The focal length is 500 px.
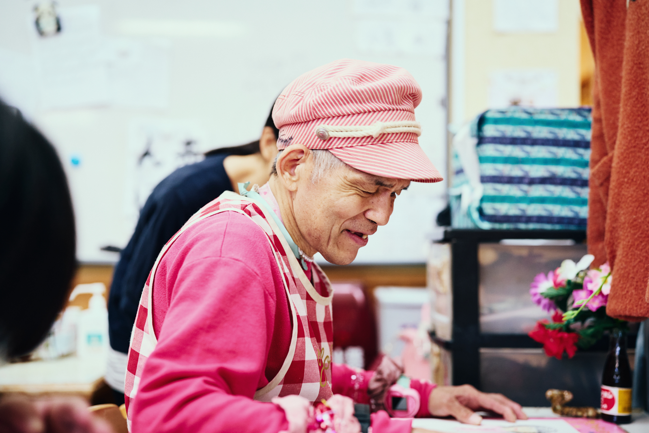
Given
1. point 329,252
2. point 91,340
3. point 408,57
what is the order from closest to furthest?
point 329,252
point 91,340
point 408,57

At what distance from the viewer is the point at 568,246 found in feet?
4.71

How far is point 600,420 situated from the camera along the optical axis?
1204 millimetres

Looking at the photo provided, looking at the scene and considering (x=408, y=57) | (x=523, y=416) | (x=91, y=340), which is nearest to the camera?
(x=523, y=416)

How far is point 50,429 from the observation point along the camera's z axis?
1.39ft

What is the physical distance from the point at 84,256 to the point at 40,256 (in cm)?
237

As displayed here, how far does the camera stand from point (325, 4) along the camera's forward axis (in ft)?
8.36

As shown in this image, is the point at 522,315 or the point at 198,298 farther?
the point at 522,315

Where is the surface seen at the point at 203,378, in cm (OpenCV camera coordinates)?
(-15, 19, 59)

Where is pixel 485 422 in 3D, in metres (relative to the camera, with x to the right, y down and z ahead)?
(0.38, 0.48, 1.16)

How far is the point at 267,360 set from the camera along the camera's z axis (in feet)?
2.54

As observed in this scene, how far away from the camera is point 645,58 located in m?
0.99

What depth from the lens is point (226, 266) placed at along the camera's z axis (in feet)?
2.19

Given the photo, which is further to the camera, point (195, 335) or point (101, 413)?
point (101, 413)

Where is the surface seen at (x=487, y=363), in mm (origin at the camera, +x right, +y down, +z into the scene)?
(460, 416, 1399)

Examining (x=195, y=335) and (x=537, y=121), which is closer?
(x=195, y=335)

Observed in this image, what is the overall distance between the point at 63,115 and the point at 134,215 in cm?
65

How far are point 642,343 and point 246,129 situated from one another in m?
1.97

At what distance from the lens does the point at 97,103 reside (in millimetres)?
2586

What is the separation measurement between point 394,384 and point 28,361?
5.19 ft

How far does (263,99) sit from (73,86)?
3.27 feet

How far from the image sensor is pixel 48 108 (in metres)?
2.62
